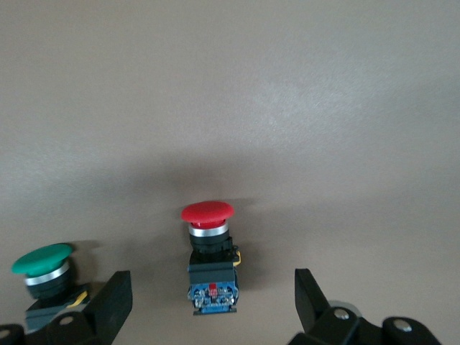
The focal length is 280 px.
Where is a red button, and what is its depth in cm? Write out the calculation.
Position in the image: (206, 215)
Opposite edges: (181, 214), (232, 214)
Apparent size = 232 − 181 = 51 px
True size ≈ 3.7 cm
Distance = focal length × true size / apparent size = 280 × 3.7 / 51 = 20.3 cm
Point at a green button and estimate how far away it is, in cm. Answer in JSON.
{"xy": [47, 259], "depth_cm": 20.3}
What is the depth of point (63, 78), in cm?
21.3
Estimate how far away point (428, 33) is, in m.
0.20
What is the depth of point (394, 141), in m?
0.21
